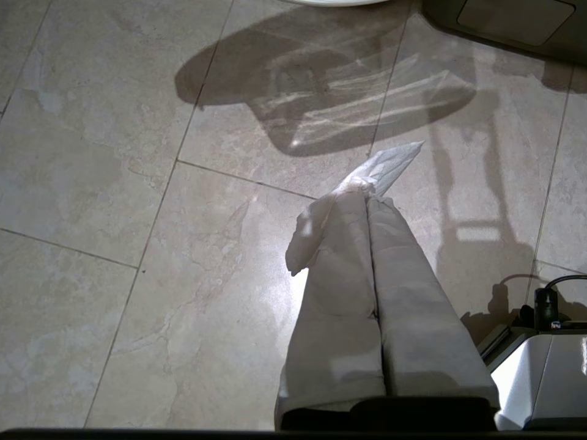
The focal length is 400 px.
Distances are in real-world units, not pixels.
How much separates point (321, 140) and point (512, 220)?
38.2 centimetres

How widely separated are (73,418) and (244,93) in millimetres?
648

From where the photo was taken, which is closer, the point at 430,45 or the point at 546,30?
the point at 546,30

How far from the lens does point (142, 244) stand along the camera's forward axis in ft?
2.41

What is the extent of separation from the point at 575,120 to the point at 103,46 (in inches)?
36.36

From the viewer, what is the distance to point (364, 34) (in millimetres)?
768

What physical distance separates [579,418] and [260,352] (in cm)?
47.1

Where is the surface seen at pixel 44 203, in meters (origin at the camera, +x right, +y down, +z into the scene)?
(-0.451, -0.029, 0.758)

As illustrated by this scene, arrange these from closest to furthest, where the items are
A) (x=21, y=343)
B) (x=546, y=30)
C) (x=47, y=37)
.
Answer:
1. (x=546, y=30)
2. (x=21, y=343)
3. (x=47, y=37)

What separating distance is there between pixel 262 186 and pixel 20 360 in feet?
1.69

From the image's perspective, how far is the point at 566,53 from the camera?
693mm

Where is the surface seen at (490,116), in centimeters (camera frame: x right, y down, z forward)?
(37.6, -19.9, 72.7)

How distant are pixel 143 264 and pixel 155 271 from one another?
0.02m

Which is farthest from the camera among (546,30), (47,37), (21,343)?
(47,37)

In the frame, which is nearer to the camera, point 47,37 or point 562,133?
point 562,133

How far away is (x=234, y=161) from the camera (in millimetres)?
748

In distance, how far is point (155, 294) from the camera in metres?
0.72

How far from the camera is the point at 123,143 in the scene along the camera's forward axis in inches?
30.17

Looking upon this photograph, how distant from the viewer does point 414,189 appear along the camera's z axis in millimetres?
716

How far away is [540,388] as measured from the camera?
0.42 metres

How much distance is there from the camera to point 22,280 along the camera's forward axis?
74.0cm

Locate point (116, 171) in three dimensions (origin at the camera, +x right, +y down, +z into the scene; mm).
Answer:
(-325, -90, 759)

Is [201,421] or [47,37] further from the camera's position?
[47,37]
